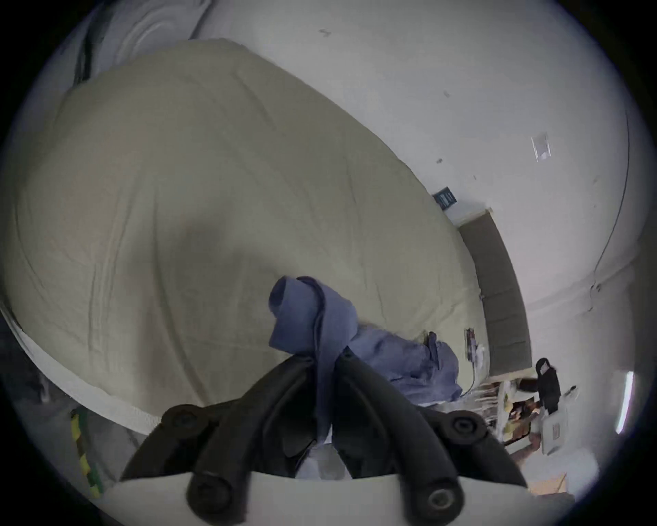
Operator: Is the spot at [258, 138] in excess of 200 mm from the lens? True or false?
Robot: true
Operator: Is the spot at [448, 134] in excess of 700 mm from the lens? True or false?
Robot: true
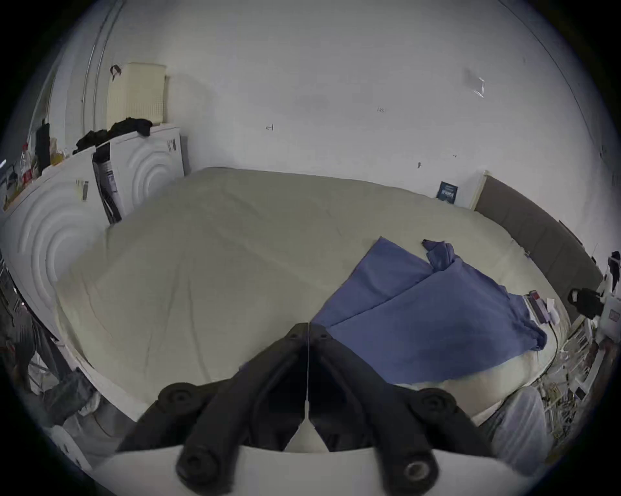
Operator: Is the spot at [461, 156] in excess of 2000 mm from the lens? True or false?
Robot: false
Operator: Is the spot at [197, 111] in excess of 510 mm from the lens? True or false?
Robot: true
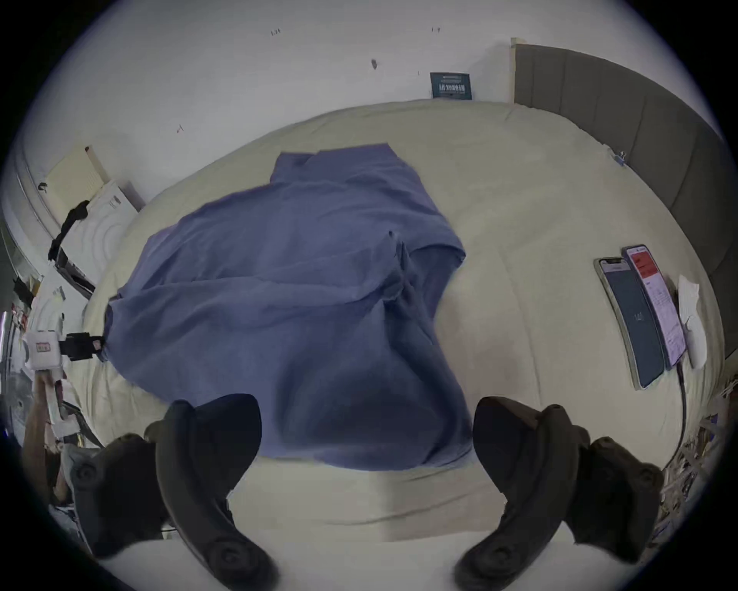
Operator: Is the spot at [478, 139] in excess of 660 mm from the lens? True or false?
Robot: false
Operator: Is the spot at [330, 453] in excess of 50 mm from the lens? True or false?
Robot: true
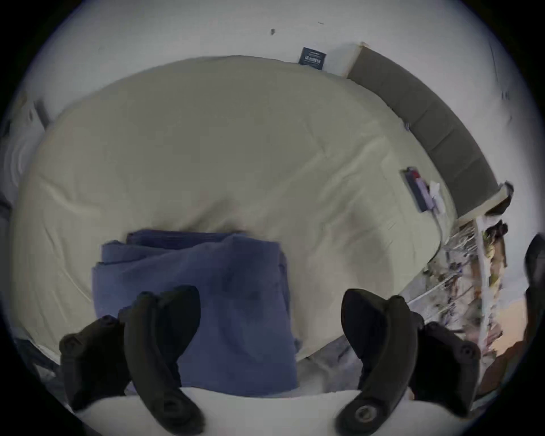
Operator: Is the spot at [176, 125] in excess of 160 mm from the lens? True or false?
Robot: true
Operator: Is the spot at [184, 125] in excess of 300 mm from the lens? True or false?
Robot: false
